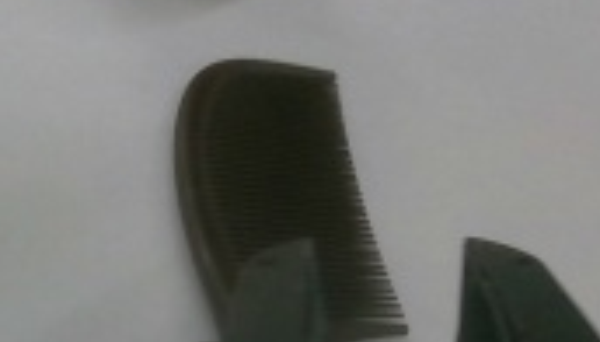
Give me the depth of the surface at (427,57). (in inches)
10.9
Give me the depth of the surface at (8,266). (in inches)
7.1
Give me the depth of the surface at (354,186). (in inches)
8.7
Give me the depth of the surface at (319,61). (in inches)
10.3
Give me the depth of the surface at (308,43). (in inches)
10.5
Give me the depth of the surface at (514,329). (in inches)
3.2
